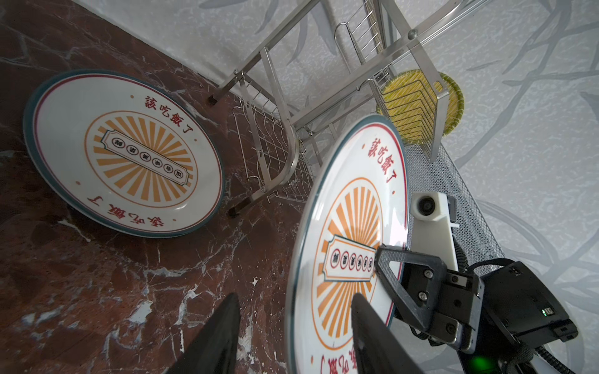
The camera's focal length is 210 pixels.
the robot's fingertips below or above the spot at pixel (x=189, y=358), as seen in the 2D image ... Above.
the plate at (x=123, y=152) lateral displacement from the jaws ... Left 198 millimeters.
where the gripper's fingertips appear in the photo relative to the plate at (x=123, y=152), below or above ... Below.
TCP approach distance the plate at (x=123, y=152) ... 173 millimeters.
